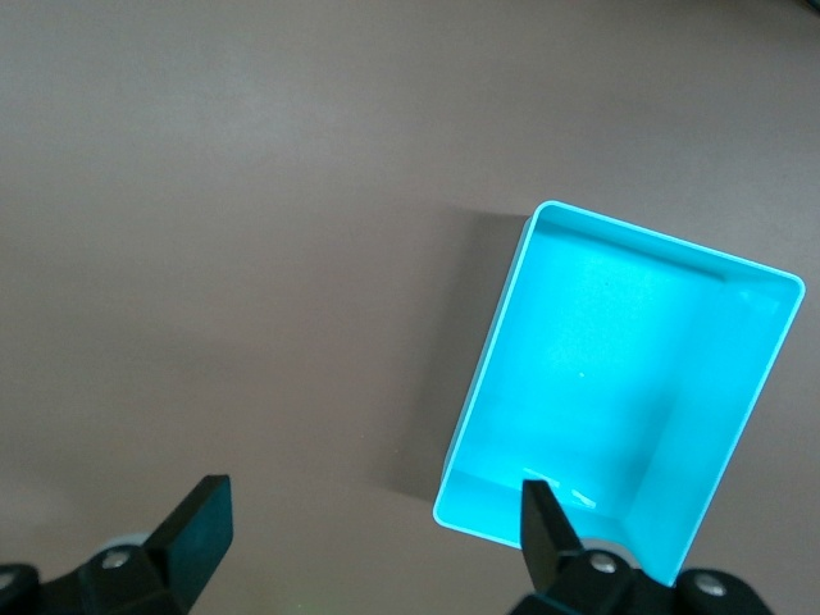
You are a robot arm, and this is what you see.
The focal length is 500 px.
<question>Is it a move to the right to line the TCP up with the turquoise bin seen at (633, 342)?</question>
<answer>Yes</answer>
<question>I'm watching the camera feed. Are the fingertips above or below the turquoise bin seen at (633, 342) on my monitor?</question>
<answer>Below</answer>
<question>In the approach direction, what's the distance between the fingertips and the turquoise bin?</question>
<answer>About 14.4 inches</answer>
